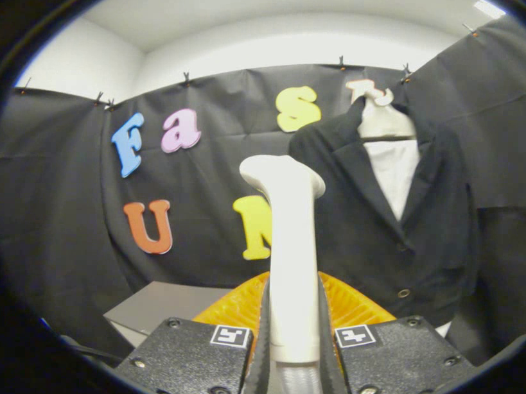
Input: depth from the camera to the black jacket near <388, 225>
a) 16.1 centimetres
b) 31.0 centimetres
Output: b)
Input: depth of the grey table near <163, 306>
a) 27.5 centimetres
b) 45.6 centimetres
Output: b)
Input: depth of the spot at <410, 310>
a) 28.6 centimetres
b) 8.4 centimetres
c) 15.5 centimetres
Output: a)
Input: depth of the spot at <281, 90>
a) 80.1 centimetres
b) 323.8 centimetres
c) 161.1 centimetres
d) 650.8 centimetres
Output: a)
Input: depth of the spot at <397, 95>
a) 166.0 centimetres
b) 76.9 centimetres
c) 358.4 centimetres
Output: b)
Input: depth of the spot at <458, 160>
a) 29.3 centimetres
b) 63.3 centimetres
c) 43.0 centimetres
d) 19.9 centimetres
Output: a)
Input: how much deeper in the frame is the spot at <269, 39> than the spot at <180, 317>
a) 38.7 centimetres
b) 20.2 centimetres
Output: a)
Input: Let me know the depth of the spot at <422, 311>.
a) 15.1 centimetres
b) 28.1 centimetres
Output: b)
